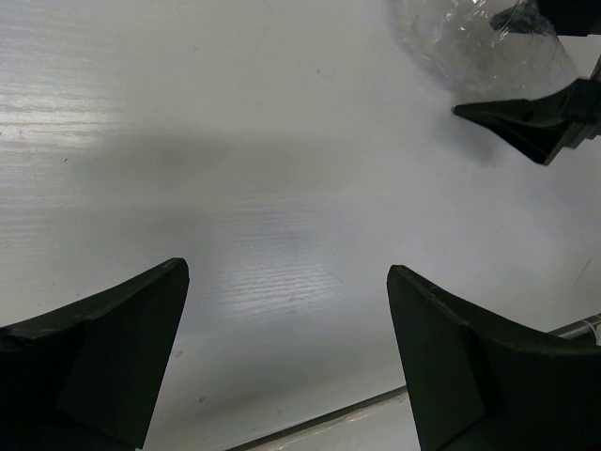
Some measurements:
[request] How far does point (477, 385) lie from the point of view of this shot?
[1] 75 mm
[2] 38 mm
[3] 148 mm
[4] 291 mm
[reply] 1
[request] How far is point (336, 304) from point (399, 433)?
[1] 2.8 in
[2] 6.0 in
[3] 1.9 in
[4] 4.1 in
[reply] 2
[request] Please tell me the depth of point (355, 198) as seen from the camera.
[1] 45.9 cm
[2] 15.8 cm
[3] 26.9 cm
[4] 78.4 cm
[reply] 3
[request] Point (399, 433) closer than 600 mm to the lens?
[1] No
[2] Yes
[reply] 2
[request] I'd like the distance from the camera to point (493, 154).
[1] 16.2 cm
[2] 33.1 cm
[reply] 2
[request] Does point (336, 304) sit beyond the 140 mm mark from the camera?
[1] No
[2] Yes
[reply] 2
